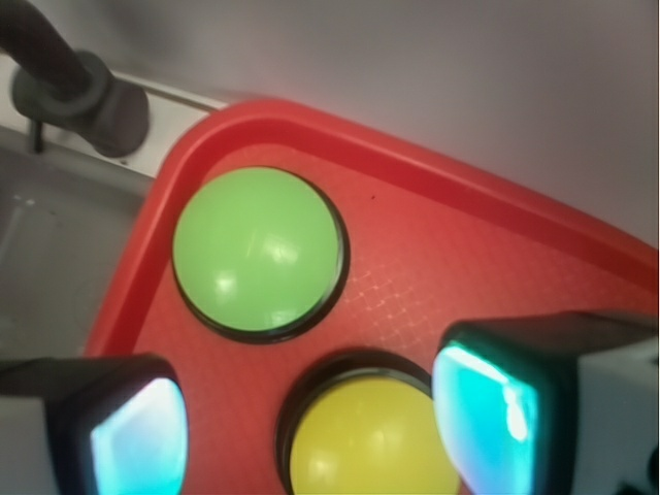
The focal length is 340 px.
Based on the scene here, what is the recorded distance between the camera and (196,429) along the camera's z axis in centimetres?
16.3

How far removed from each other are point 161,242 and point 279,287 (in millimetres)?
68

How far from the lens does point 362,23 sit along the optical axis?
0.12 metres

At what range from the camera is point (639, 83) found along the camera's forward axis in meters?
0.10

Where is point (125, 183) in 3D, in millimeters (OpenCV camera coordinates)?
(-105, -39, 186)

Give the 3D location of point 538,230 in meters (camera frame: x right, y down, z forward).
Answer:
(0.120, -0.012, 0.175)

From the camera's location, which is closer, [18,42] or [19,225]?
[18,42]

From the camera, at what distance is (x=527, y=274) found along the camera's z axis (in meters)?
0.18

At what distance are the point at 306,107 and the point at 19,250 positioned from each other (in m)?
0.24

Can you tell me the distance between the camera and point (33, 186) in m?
0.23

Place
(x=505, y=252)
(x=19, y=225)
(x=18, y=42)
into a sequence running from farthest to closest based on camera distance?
1. (x=19, y=225)
2. (x=505, y=252)
3. (x=18, y=42)

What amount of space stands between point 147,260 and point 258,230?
60 millimetres

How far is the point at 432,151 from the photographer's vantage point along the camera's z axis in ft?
0.56

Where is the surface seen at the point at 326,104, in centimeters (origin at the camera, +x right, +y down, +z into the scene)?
(0.6, -7.4, 16.9)

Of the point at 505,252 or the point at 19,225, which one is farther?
the point at 19,225

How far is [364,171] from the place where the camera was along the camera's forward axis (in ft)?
0.60

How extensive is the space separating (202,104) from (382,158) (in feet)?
0.36

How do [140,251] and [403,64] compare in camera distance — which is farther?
[140,251]

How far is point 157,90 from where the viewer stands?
195 mm

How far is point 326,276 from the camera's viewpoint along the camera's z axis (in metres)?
0.14

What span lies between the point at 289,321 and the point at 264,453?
0.243 ft

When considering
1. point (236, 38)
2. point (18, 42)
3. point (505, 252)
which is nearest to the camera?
point (18, 42)

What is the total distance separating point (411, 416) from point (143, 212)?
15.0cm
